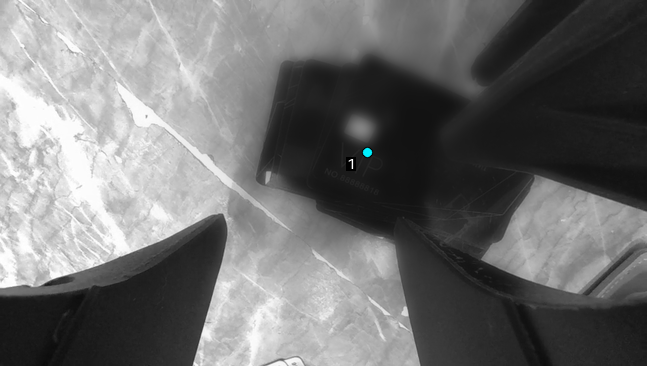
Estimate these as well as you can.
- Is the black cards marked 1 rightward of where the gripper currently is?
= yes
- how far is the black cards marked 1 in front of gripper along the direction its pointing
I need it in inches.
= 0.7
